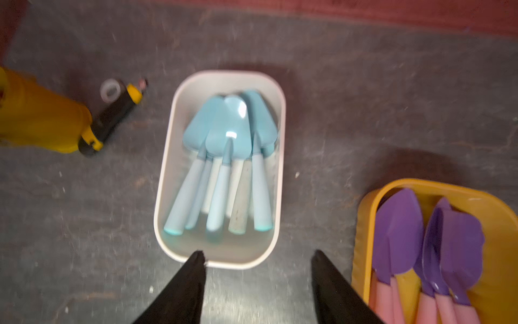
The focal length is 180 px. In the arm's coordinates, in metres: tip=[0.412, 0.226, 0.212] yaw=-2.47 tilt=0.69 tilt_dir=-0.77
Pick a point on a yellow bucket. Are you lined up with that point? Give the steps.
Yellow bucket: pixel (44, 119)
Spot straight below the gripper: (267, 226)
Offset right in the image ≈ -0.336 m
Offset up in the image ≈ 0.138 m
Image right, in the arm's axes = (cos(yaw), sin(yaw)) = (cos(-2.47), sin(-2.47)) = (-0.783, -0.622)
Image up, in the arm's axes = (-sin(yaw), cos(yaw)) = (0.622, -0.783)
Move = offset right * image right + offset up * image up = -0.336 * (-0.783, -0.622) + 0.138 * (0.622, -0.783) = (0.349, 0.101) m
Target = tip + move = (0.412, 0.226) + (0.349, 0.101) = (0.761, 0.327) m
Length of the move = sqrt(0.349^2 + 0.101^2) = 0.363 m
Lined up (within 0.02 m)? 0.363 >= 0.02, so no
